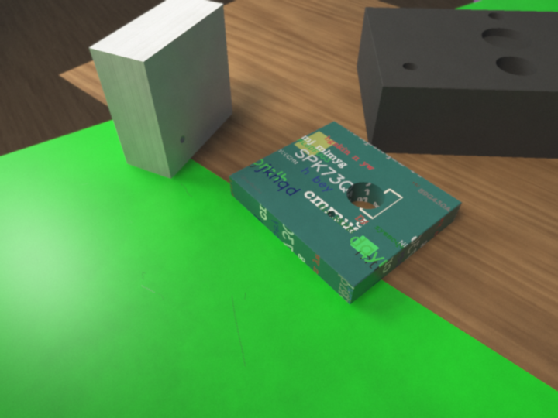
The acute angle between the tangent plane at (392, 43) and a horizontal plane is 0°.
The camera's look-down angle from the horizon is 46°.
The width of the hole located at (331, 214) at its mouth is 5 millimeters.
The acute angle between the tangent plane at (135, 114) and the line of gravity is 0°.
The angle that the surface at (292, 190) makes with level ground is 0°.
